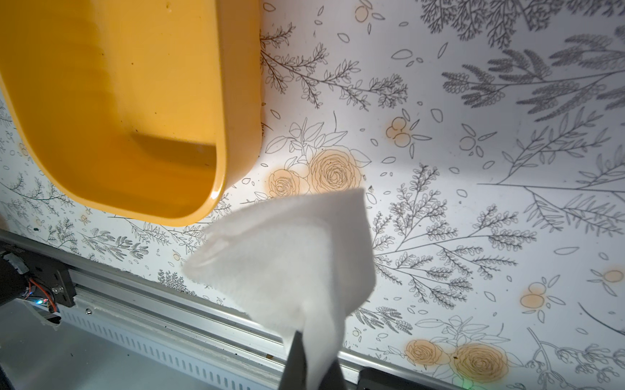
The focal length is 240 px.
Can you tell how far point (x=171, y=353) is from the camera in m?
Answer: 0.316
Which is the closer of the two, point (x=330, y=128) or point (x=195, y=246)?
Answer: point (x=330, y=128)
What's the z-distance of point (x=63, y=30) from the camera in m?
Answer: 0.171
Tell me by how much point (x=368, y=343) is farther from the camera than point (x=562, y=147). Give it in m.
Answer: 0.080
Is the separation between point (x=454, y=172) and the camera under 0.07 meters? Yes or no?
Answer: No.
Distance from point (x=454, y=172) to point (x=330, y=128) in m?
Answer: 0.084
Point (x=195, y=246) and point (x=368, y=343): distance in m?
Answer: 0.187
